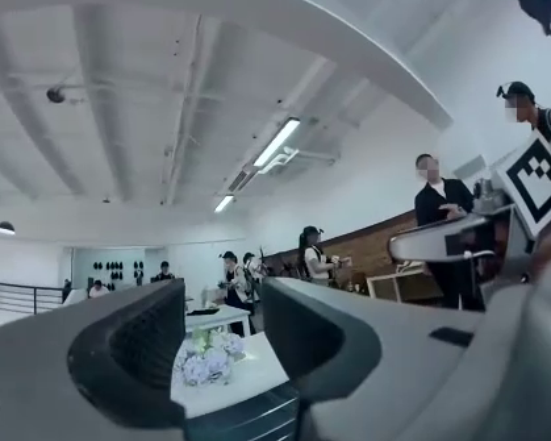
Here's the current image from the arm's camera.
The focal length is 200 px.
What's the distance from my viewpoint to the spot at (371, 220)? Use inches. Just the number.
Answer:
135.8
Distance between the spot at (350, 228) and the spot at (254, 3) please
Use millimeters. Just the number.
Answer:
3732
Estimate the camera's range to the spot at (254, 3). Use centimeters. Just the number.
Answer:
50.6
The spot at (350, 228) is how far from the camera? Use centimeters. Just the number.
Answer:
380.1
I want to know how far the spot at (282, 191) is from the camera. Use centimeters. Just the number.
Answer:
528.0
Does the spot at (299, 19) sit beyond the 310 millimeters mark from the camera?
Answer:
Yep.
